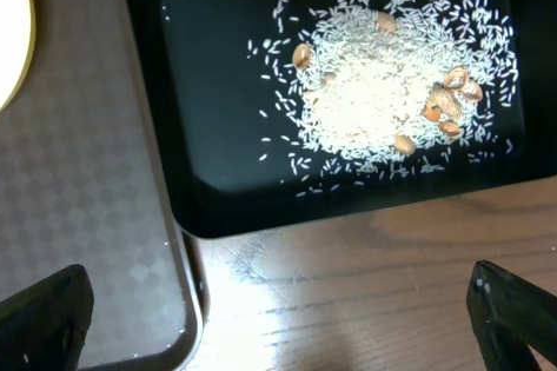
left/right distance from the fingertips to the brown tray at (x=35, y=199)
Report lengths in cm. 18.0 cm left
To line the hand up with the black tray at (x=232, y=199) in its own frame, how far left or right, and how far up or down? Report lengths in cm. 3.1 cm left, 7.7 cm down
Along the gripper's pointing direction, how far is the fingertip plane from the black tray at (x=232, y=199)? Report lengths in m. 0.176 m
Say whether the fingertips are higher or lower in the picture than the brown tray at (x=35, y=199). lower
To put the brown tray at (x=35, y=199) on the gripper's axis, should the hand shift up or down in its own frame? down
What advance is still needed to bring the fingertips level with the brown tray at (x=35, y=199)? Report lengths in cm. 17.5 cm
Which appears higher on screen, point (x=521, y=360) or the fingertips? the fingertips
